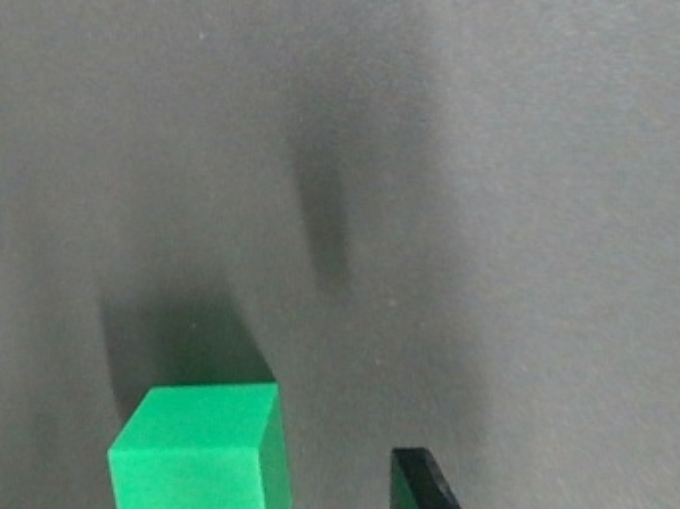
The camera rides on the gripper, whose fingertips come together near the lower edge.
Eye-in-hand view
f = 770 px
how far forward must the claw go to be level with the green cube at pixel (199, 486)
Approx. 0.7 cm.
